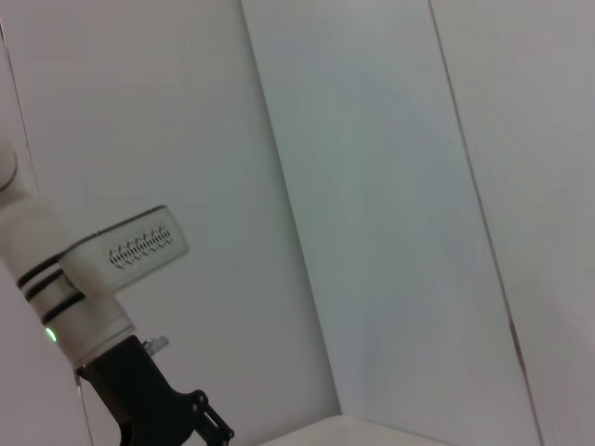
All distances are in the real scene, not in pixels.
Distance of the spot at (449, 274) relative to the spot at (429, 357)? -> roughly 12.9 cm
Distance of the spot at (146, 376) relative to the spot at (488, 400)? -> roughly 39.6 cm
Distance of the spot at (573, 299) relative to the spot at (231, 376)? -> roughly 55.8 cm
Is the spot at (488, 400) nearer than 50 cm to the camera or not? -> nope
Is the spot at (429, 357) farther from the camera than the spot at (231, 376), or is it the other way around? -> the spot at (231, 376)
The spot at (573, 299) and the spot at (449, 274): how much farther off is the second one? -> roughly 14.4 cm
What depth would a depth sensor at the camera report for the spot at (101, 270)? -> roughly 40.9 cm
